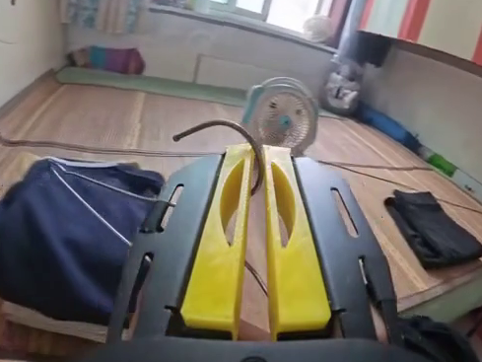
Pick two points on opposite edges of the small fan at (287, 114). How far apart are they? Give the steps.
Real size ≈ 32.5 cm
Edges: (247, 101), (316, 124)
Apparent size = sqrt((316 - 247)^2 + (124 - 101)^2) = 73 px
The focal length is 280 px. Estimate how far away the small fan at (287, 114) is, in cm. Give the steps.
Depth = focal length * real size / apparent size = 280 * 32.5 / 73 = 124.7 cm
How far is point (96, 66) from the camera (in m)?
1.761
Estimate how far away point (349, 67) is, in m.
2.303
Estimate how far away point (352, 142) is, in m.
1.763
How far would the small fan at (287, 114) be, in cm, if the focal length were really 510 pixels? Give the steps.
Depth = focal length * real size / apparent size = 510 * 32.5 / 73 = 227.1 cm
